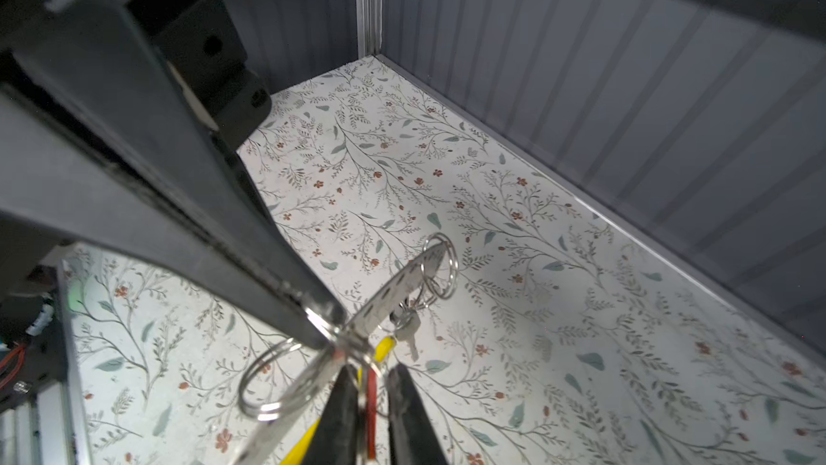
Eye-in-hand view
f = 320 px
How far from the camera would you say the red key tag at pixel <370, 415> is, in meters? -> 0.085 meters
